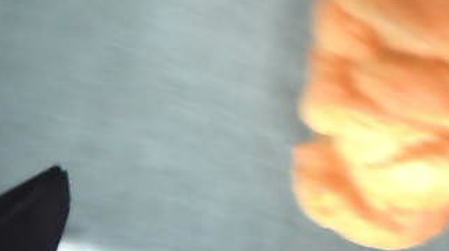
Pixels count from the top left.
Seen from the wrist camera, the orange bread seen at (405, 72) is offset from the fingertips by 3.3 cm to the right.
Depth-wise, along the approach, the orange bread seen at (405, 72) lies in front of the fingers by 6.3 cm.
